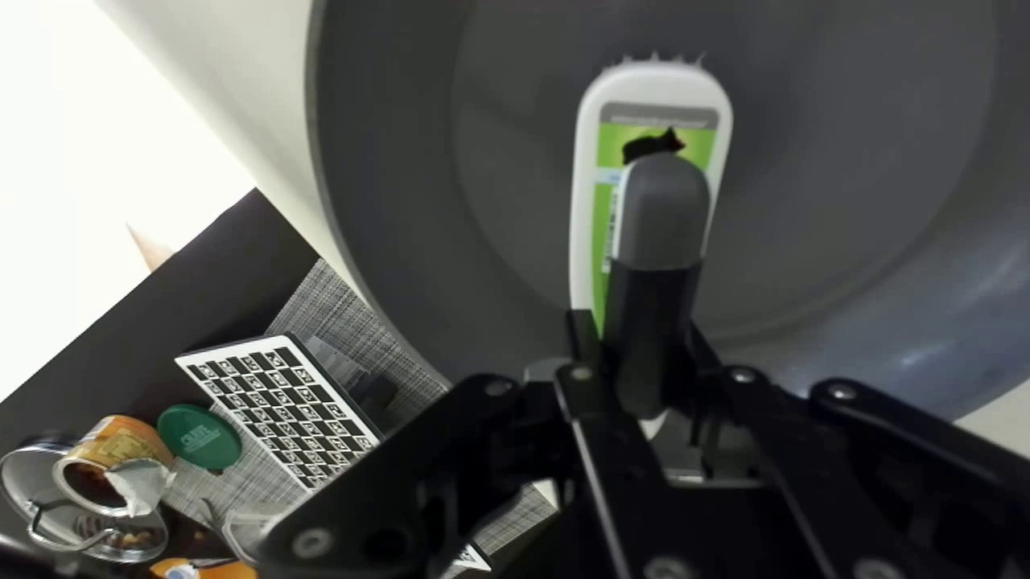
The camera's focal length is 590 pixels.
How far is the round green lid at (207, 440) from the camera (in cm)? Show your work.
Real span ≈ 9.2 cm
Endpoints: (159, 416), (240, 457)
Apparent span = √((240 − 159)² + (457 − 416)²) = 91 px
Distance = focal length × real span / apparent span = 590 × 9.2 / 91 = 59.6 cm
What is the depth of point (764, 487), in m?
0.093
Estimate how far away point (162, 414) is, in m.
0.616
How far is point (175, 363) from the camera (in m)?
0.581
